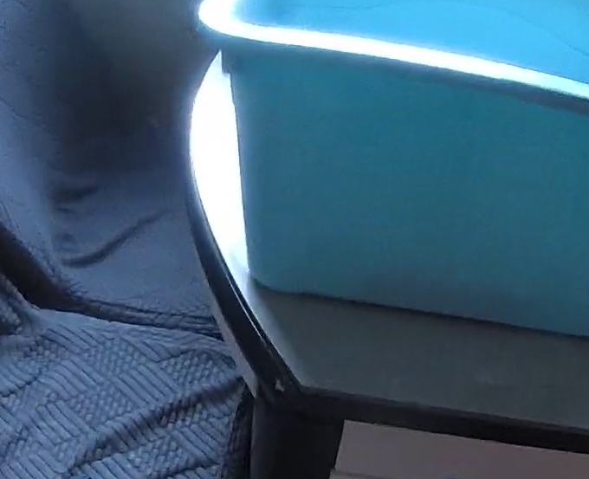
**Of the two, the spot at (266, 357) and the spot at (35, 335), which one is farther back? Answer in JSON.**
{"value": "spot at (35, 335)"}

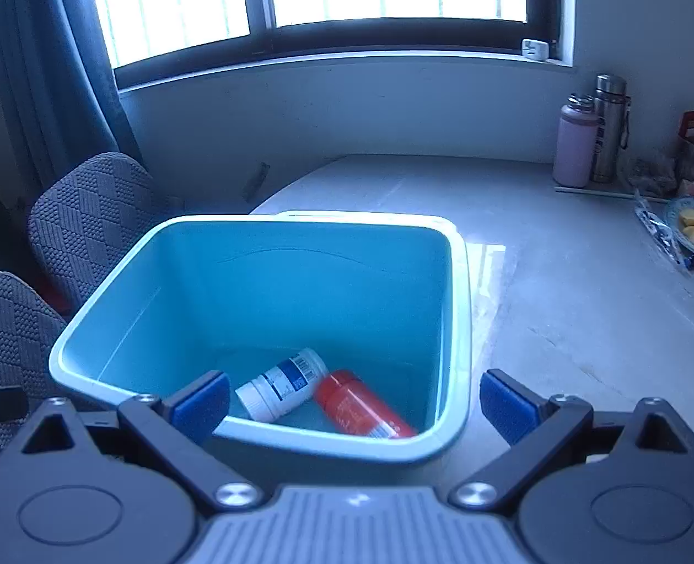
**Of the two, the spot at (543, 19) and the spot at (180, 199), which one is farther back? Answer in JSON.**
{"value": "spot at (180, 199)"}

